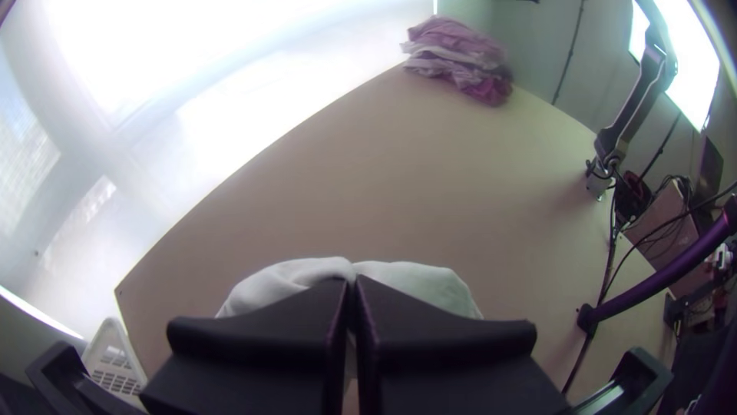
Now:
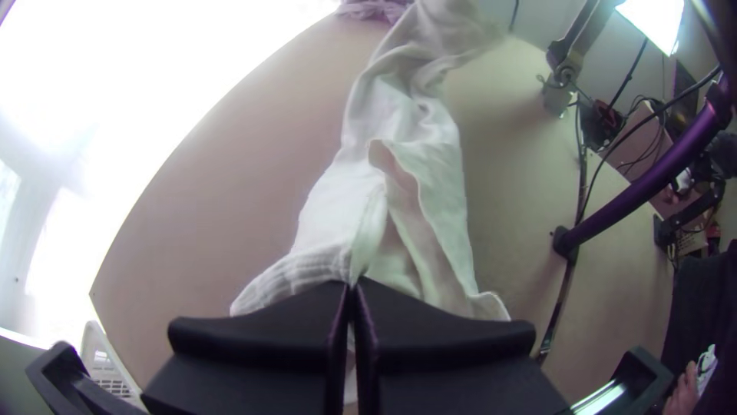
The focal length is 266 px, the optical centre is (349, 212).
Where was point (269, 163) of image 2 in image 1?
[333, 212]
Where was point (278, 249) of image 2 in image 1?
hidden
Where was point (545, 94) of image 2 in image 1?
[588, 177]
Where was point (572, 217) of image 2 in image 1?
[596, 296]
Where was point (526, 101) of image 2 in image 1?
[570, 183]
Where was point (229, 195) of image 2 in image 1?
[289, 236]
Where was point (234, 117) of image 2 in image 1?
[298, 156]
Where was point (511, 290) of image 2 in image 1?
[537, 358]
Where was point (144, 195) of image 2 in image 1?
[192, 213]
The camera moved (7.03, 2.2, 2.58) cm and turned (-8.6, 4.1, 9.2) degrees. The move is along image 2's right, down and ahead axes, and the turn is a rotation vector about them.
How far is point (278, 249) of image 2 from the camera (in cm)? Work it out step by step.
In image 1: hidden, so can't triangulate
Depth by eye ≈ 36.2 cm
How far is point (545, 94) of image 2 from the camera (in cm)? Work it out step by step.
In image 1: (588, 177)
Lens distortion: too large to triangulate
Depth by eye ≈ 41.6 cm
